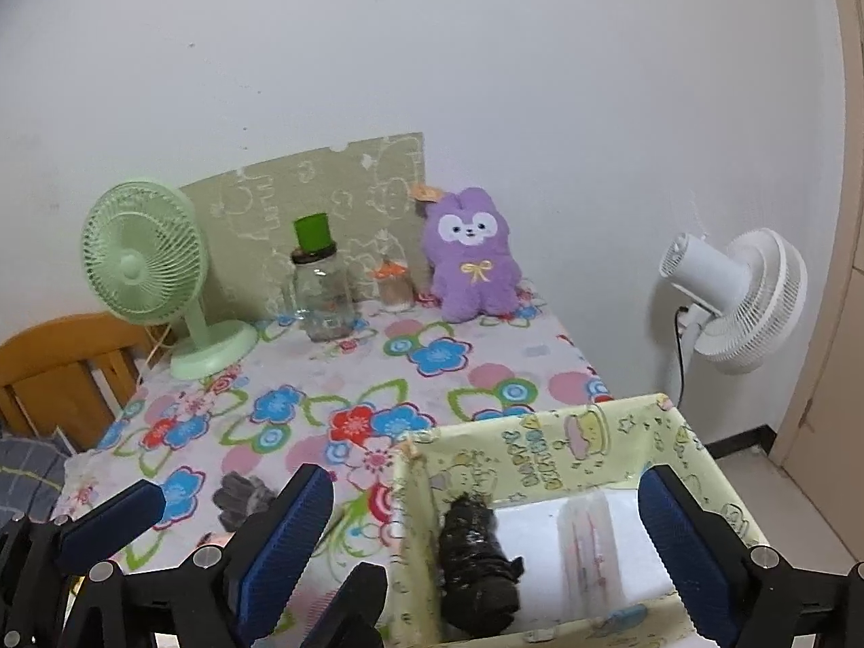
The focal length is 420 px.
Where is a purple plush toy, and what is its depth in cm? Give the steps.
Location: (466, 246)
Opposite edges: (432, 263), (508, 246)
Apparent size = sqrt((508 - 432)**2 + (263 - 246)**2) = 78 px
Physical size ~ 11.8 cm
Depth = focal length * physical size / apparent size = 420 * 11.8 / 78 = 63.5 cm
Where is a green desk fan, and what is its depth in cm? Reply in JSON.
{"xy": [142, 244], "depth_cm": 39.2}
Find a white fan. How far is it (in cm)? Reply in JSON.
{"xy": [746, 290], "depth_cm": 62.8}
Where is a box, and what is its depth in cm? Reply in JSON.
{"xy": [523, 458], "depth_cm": 28.8}
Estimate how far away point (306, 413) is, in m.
0.458
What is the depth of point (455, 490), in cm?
29.7
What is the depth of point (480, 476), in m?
0.292
